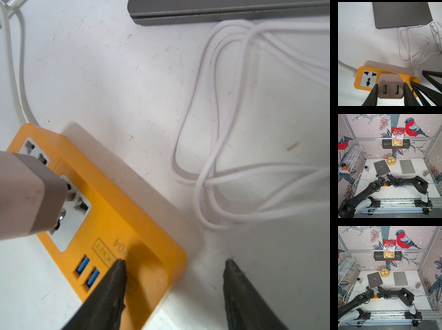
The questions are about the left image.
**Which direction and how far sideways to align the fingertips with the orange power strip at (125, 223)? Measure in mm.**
left: 27mm

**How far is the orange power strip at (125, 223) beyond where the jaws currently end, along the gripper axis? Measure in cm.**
1.5cm

